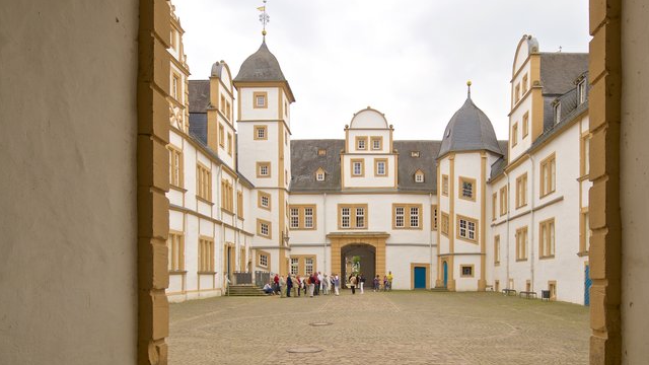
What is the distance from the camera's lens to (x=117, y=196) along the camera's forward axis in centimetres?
385

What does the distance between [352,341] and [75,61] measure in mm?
9023

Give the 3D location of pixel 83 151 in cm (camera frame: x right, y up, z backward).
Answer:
(-141, 18, -347)

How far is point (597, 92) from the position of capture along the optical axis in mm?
4146

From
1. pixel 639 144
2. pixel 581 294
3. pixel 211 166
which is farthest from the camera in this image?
pixel 211 166

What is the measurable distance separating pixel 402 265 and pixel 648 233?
39224mm

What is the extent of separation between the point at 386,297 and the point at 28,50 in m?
28.4

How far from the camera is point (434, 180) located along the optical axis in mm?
44784

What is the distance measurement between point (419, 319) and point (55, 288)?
14.0 meters

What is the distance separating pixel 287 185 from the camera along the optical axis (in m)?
41.7

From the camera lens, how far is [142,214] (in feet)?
13.4

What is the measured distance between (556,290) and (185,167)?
17045mm

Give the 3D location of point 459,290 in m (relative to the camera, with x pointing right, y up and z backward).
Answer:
(9.32, -7.43, -38.02)

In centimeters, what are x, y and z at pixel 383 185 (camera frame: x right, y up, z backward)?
(451, -22, -4244)

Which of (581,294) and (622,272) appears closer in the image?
(622,272)

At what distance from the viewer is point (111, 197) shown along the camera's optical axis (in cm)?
377

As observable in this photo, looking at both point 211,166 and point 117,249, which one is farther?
point 211,166

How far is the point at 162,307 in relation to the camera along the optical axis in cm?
421

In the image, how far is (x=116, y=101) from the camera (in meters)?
3.91

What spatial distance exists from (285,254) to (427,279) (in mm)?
10753

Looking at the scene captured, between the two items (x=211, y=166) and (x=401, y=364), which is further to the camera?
(x=211, y=166)

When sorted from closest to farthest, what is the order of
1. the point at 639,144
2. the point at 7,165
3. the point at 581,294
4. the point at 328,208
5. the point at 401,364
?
the point at 7,165
the point at 639,144
the point at 401,364
the point at 581,294
the point at 328,208

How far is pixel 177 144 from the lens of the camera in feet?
78.9
